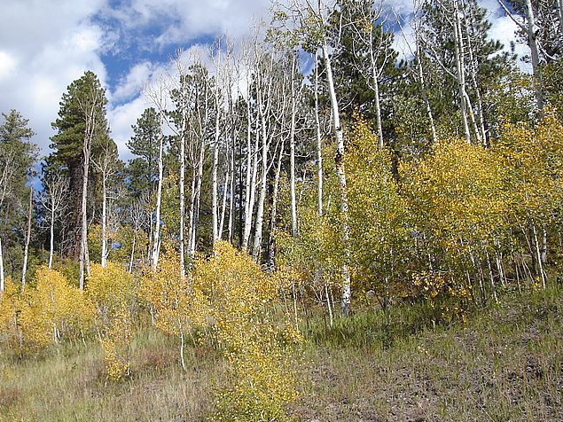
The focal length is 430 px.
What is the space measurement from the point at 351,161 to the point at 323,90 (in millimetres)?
8249

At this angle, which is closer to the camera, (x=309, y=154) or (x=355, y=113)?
(x=355, y=113)

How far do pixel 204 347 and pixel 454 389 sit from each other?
25.4ft

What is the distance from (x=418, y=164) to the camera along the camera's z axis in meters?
11.2

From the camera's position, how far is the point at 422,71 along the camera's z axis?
21308 mm

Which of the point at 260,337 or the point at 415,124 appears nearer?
the point at 260,337

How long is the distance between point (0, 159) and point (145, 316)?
18.2 m

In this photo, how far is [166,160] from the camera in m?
29.8

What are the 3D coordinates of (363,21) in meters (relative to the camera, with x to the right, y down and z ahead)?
(3.07, -7.12, 16.42)

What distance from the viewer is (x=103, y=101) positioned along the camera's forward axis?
26.0 meters

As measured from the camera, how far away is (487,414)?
244 inches

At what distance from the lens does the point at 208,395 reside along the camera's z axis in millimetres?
9464

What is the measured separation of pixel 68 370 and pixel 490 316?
1293 cm

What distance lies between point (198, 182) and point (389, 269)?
43.2 ft

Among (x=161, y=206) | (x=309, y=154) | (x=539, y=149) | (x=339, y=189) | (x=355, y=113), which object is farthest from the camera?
(x=161, y=206)

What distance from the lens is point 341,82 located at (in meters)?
20.8

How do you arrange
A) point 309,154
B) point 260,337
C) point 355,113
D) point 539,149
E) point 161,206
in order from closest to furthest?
point 260,337 < point 539,149 < point 355,113 < point 309,154 < point 161,206

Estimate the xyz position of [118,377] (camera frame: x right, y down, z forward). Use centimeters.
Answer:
(-465, 473, 1215)

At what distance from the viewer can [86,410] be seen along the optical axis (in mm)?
10465

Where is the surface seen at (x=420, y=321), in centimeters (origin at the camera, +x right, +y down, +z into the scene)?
(320, 256, 1051)

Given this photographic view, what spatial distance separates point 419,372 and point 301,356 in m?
2.82

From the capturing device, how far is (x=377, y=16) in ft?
56.8
